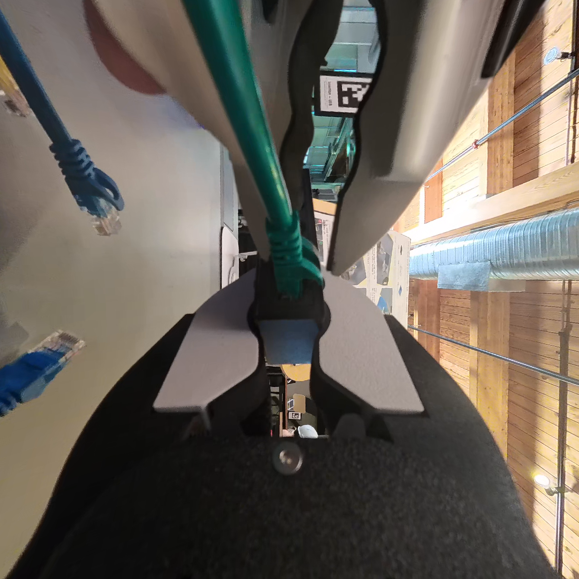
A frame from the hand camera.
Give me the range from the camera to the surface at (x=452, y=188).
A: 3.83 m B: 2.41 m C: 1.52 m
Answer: A: 3.83 m
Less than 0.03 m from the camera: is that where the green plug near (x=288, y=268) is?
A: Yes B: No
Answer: B: No
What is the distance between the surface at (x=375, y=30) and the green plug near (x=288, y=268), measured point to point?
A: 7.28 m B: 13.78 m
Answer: A: 7.28 m
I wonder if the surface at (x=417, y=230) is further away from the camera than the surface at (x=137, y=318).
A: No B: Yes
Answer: B: Yes
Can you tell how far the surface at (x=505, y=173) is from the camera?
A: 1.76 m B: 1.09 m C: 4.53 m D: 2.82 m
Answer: D: 2.82 m
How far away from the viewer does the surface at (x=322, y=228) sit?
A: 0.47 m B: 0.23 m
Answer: A: 0.47 m
